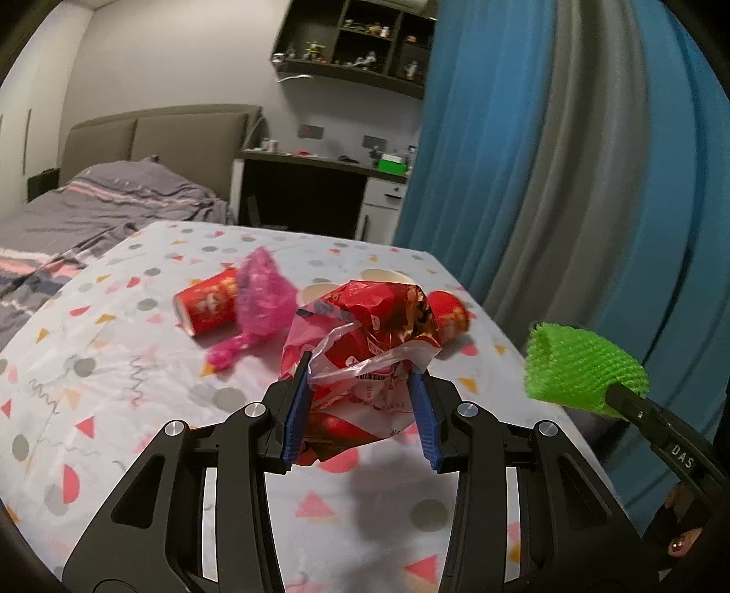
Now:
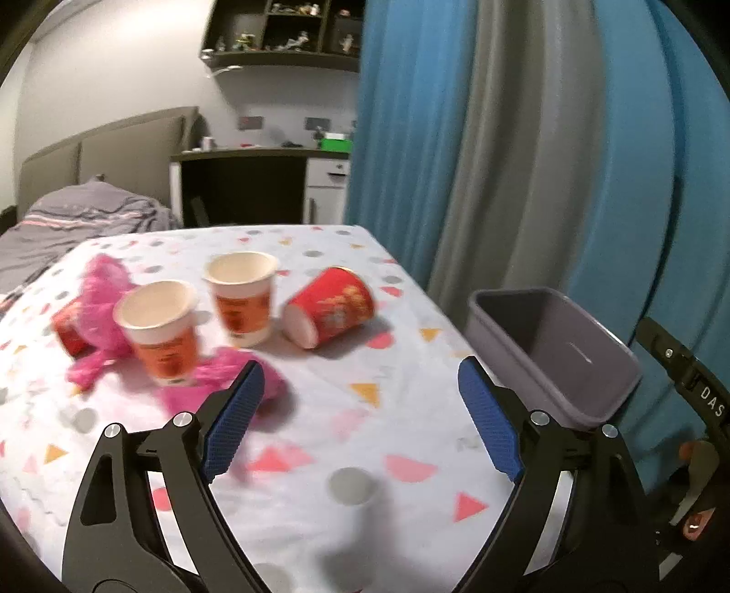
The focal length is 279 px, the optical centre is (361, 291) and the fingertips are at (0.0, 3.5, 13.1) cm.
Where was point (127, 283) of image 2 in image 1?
[286, 280]
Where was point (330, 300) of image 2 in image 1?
[446, 316]
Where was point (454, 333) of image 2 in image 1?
[516, 351]
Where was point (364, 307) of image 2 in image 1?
[464, 324]
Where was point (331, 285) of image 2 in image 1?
[445, 305]
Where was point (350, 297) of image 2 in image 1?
[457, 315]
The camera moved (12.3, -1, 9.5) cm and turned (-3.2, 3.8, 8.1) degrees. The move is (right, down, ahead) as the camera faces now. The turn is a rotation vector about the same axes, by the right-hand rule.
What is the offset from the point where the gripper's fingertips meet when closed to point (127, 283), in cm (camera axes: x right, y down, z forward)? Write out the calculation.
In image 1: (286, 280)
Lens distortion: too large to triangulate
Depth ≈ 19.9 cm
Right of the camera ≈ -22.8 cm
Down from the camera ≈ -0.8 cm
From the fingertips = (right, down, depth) − fingertips = (-22.8, -0.8, 19.9) − (0.0, 3.5, 13.1) = (-22.8, -4.3, 6.8) cm
Would the fingertips close on that exact spot? no
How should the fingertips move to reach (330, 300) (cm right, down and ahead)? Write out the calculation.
In image 1: (446, 316)
Lens distortion: small
Corrected for the turn = (446, 316) rotated by (3.2, -3.8, -8.1) degrees = (428, 289)
Shift in x = 428 − 330 = 98 px
Pixels from centre = 428 − 361 = 67 px
Depth = (focal length × move right − pixels from centre × move ahead) / shift = (279 × 12.3 − 67 × 9.5) / 98 = (3431.7 − 636.5) / 98 = 2795.2 / 98 = 28.5 cm
Right of the camera = (x − centre x) × depth / focal length = (330 − 361) × 28.5 / 279 = -3.2 cm
Down from the camera = (y − centre y) × depth / focal length = (300 − 291) × 28.5 / 279 = 0.9 cm
From the fingertips = (right, down, depth) − fingertips = (-3.2, 0.9, 28.5) − (0.0, 3.5, 13.1) = (-3.2, -2.6, 15.4) cm
Would the fingertips close on that exact spot? no
